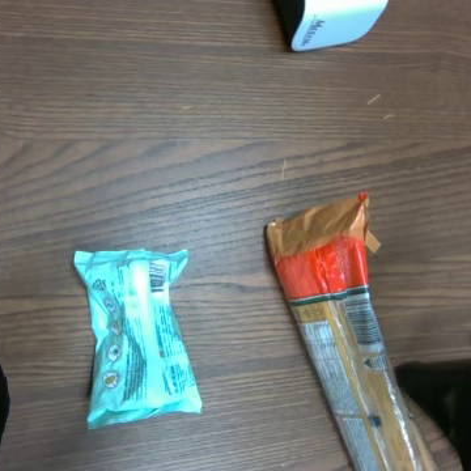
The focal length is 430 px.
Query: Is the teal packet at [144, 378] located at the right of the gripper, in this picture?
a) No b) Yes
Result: a
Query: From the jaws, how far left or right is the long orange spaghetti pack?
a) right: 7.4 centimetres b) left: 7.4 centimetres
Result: a
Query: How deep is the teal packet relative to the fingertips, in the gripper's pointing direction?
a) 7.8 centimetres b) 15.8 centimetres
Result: b
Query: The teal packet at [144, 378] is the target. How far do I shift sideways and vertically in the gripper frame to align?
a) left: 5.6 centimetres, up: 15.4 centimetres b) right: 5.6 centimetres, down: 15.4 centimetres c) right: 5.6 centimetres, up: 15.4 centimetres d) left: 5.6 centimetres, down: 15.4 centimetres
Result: d
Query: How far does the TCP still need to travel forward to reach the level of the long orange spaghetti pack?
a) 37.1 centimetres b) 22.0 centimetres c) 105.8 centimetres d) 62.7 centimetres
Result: b
